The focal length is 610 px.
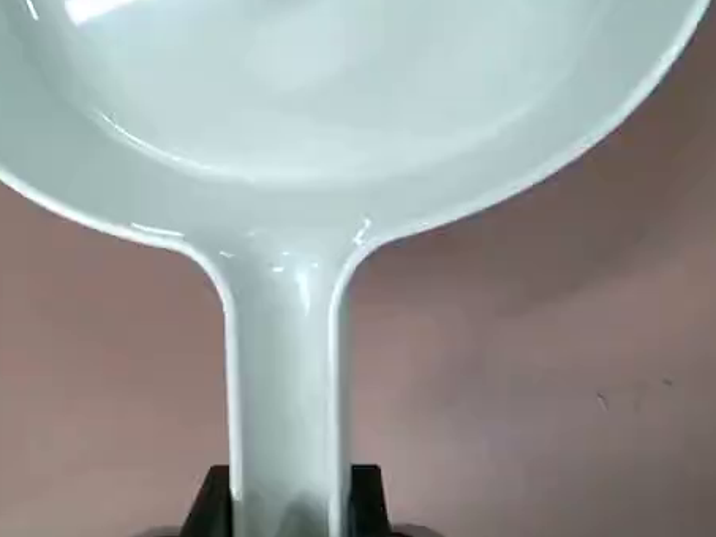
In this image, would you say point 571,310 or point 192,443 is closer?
point 571,310

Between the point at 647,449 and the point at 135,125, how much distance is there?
0.261 m

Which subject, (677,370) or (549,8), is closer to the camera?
(549,8)

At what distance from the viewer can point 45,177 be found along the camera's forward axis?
0.162 m

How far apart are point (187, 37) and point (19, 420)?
0.237 m

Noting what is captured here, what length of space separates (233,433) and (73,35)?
14.7 cm

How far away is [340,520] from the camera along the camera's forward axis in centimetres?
13.7

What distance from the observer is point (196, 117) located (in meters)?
0.204

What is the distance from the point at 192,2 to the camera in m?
0.203

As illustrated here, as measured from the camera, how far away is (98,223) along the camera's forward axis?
15.5 cm

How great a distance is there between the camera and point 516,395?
0.940 feet

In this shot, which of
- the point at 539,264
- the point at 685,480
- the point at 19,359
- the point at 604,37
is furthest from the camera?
the point at 19,359

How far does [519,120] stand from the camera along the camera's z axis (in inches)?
7.38

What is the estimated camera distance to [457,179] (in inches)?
6.97

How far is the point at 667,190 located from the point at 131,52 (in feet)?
0.697

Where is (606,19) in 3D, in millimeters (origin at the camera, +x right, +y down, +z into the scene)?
(70, -71, 177)

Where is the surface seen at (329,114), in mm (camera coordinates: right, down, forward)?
(-9, -50, 201)

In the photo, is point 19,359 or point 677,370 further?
point 19,359

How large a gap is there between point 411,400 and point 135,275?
0.145 metres

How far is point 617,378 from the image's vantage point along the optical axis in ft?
0.915

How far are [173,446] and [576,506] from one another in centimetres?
20.5

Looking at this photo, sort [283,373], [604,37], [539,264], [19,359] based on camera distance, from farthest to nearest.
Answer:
[19,359]
[539,264]
[604,37]
[283,373]

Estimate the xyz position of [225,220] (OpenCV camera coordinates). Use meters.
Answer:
(-0.038, -0.014, 0.174)
